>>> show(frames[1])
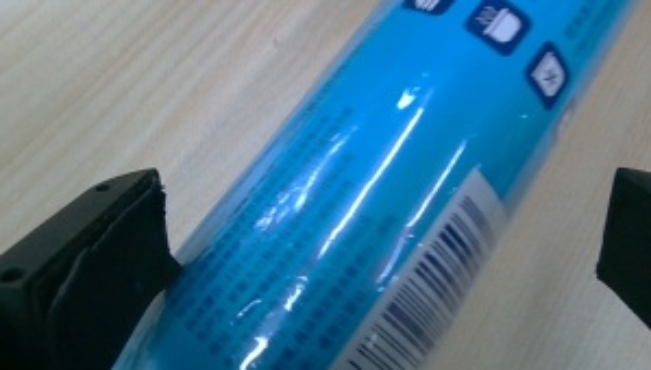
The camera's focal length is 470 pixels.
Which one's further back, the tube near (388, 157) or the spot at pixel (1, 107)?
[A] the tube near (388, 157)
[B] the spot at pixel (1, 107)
B
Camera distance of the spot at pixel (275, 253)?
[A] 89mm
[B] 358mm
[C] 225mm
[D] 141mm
A
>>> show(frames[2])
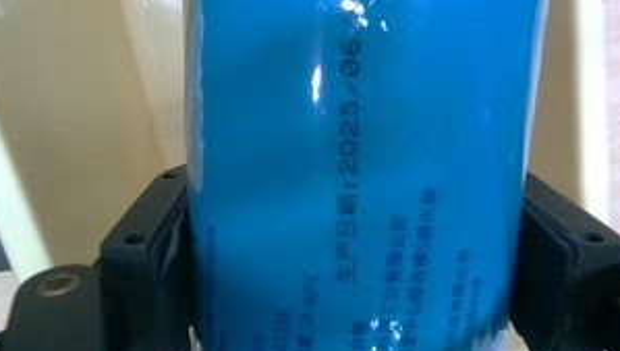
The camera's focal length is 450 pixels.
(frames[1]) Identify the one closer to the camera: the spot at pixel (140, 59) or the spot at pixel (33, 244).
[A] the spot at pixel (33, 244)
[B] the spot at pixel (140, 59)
A
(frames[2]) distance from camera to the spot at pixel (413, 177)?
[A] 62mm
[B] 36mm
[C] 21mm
A
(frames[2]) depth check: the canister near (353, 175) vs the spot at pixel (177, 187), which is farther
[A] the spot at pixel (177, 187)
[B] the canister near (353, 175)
A
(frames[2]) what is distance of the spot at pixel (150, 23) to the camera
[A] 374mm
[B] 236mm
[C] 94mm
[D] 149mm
B
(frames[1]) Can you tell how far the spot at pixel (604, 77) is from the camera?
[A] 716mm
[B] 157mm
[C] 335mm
B
